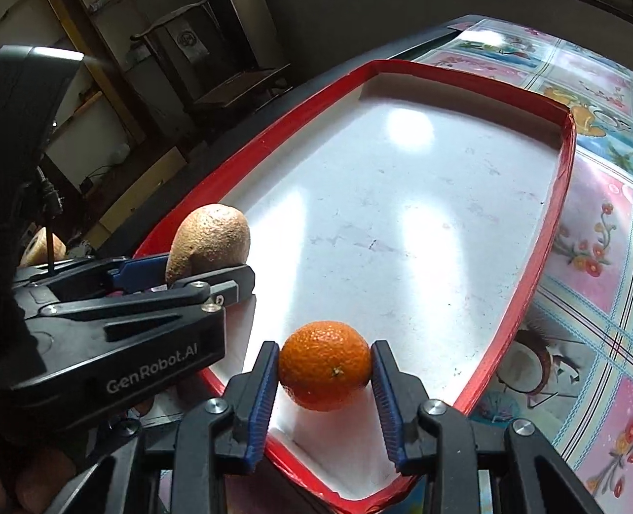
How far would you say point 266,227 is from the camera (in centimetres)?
19.8

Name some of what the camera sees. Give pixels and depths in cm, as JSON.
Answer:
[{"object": "orange", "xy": [325, 366], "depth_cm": 10.1}]

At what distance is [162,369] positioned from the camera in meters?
0.074

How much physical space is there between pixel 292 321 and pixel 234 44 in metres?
1.762

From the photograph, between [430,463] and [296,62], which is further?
[296,62]

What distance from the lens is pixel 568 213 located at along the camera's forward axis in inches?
5.63

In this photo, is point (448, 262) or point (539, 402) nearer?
point (539, 402)

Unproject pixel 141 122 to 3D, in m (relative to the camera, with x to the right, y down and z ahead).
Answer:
(-1.089, -0.852, 1.531)

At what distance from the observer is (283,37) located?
1.552 m

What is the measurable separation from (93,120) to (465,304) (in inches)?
80.72

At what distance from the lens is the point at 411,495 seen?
92mm

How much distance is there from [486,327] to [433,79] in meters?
0.234

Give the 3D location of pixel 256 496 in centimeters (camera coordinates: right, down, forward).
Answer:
(-2.9, 10.9, 10.5)

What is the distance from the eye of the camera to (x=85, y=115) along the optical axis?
1.275 m

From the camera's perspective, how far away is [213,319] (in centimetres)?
9.1

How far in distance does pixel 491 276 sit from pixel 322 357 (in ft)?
0.317

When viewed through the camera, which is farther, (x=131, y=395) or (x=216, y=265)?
(x=216, y=265)

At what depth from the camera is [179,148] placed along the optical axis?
148.6 centimetres
